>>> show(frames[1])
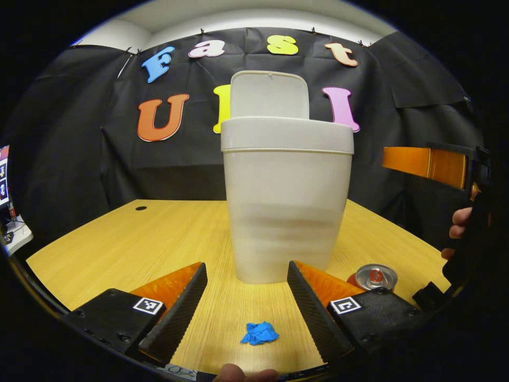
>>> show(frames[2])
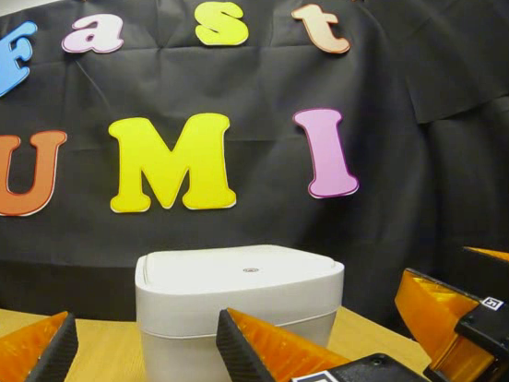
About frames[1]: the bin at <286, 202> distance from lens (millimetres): 206
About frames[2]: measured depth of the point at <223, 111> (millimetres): 817
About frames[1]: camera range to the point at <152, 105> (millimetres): 656
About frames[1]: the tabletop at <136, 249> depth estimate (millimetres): 313
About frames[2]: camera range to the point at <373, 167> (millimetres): 883
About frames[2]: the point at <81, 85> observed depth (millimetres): 729
